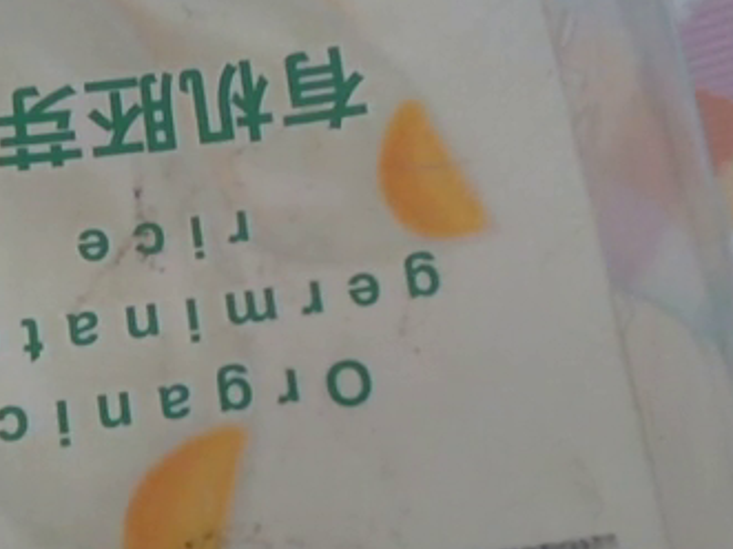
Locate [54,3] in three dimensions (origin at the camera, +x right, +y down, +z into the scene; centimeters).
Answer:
(-2.3, -2.0, 6.4)

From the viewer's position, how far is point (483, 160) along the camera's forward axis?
0.065 m

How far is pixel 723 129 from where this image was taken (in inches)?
22.37

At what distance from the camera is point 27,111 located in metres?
0.061

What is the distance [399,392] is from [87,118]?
30mm

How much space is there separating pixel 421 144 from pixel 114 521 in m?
0.034

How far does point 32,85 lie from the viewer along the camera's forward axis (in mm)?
62

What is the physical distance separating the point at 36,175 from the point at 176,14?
0.016m

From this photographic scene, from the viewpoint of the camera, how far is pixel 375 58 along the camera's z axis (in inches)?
2.61

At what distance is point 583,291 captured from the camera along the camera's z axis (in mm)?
64

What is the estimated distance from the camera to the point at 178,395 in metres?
0.057

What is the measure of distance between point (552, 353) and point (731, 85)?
0.534 m

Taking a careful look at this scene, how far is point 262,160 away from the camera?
0.062 m

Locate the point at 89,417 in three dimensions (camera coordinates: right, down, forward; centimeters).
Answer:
(-1.8, 0.9, 5.6)

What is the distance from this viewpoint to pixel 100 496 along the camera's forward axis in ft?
0.178

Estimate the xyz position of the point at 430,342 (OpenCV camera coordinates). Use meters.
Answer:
(0.004, 0.005, 0.060)
